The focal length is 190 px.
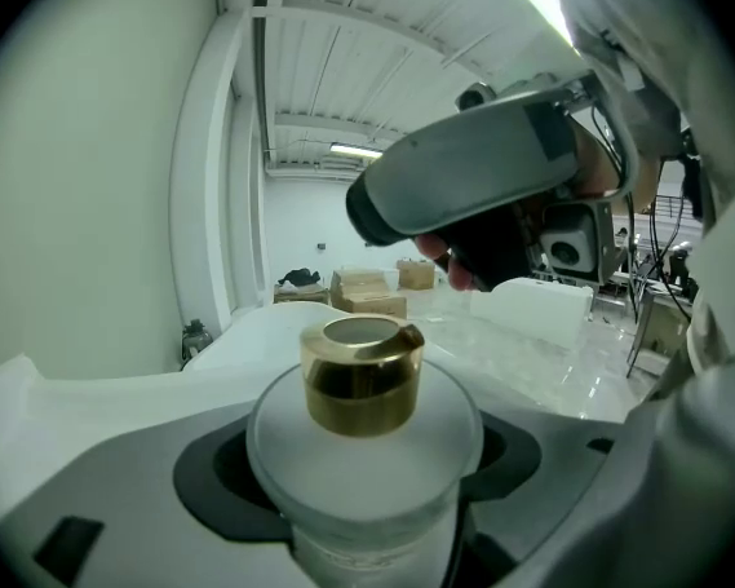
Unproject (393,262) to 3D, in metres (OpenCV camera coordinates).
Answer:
(0.676, -0.818, 5.050)

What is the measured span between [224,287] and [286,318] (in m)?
0.568

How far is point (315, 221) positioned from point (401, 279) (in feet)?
8.112

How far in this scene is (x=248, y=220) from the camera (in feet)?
5.348

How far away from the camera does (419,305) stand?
321.4 centimetres

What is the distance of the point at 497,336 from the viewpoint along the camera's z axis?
1.927 metres

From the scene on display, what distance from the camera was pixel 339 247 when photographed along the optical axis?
4.411 metres

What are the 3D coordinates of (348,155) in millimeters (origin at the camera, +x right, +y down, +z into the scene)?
(-394, -2885, 3587)

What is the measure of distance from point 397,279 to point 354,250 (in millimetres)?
1230

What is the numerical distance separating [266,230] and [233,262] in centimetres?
244.8

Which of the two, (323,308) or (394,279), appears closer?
(323,308)

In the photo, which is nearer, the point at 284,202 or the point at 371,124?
the point at 371,124

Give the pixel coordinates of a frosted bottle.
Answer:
[364,520]

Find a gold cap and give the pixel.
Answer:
(362, 374)

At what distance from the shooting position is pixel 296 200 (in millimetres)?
3811

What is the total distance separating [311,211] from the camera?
13.095 ft

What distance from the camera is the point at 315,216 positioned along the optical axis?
4047 mm

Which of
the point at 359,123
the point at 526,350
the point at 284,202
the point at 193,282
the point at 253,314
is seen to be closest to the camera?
the point at 193,282

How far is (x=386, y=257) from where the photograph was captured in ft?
16.234
